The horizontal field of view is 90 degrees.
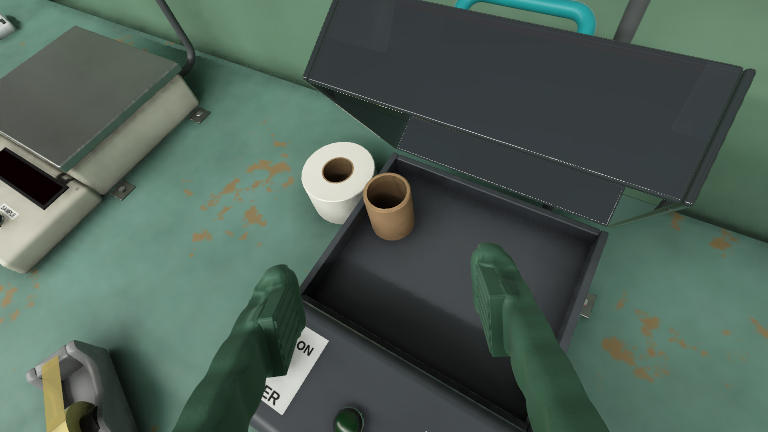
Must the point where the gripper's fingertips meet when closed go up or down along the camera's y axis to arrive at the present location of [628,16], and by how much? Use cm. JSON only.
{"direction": "up", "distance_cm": 18.3}

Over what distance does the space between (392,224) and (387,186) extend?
44 millimetres

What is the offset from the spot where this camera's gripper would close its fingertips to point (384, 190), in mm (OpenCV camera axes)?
(0, -60, 240)

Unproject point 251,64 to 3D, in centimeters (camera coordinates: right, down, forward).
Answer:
(-25.8, -29.5, 75.5)

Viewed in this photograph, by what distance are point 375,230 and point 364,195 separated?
5.2 centimetres

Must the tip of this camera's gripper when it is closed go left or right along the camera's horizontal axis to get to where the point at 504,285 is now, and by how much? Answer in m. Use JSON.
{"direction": "right", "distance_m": 0.042}

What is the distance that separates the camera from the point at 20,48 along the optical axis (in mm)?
899

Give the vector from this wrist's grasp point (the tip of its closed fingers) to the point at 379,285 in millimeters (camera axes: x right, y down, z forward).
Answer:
(-5, 38, 222)

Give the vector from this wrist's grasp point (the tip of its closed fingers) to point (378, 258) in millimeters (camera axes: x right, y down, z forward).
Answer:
(-7, 12, 238)

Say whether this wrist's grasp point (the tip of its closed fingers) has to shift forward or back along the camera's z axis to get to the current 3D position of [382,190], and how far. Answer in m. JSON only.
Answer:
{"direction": "forward", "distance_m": 0.238}

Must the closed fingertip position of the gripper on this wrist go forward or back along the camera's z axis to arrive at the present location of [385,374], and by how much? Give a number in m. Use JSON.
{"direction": "forward", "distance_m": 0.110}

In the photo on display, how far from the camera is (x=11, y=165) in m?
0.630

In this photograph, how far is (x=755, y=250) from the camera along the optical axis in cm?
45.1

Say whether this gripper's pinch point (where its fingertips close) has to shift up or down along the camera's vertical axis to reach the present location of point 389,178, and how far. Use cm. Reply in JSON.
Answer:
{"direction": "up", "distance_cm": 7.1}

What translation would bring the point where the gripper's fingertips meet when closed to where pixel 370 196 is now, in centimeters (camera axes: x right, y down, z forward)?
(-1.5, -5.3, 22.7)

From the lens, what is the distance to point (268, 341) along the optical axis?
0.140 metres

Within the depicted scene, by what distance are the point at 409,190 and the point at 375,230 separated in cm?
6.6

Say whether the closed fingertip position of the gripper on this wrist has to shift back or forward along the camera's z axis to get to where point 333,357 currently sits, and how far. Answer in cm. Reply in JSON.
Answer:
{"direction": "forward", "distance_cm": 12.1}

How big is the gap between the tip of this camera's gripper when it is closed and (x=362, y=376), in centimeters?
14.1

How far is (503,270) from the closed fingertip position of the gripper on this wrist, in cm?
5.2
